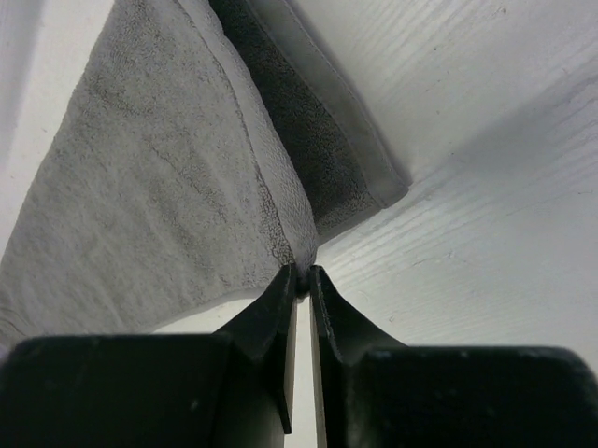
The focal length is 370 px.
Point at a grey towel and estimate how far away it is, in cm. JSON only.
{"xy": [166, 204], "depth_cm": 25.6}
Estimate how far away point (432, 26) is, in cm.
14.4
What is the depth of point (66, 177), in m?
0.298
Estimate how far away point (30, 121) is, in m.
0.303
